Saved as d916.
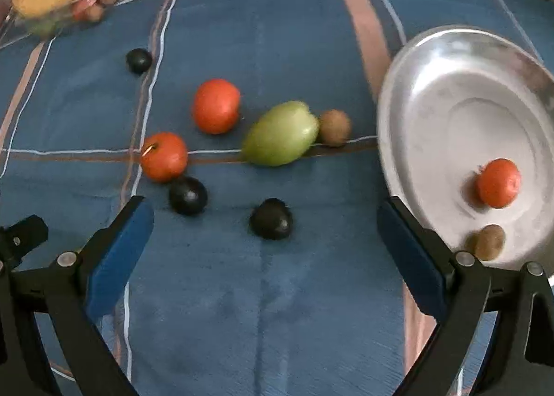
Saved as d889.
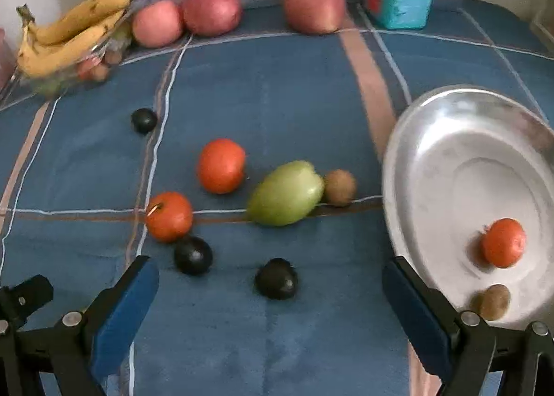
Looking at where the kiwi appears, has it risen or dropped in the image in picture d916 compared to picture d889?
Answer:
Risen
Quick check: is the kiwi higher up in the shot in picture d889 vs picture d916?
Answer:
No
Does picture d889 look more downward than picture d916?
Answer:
No
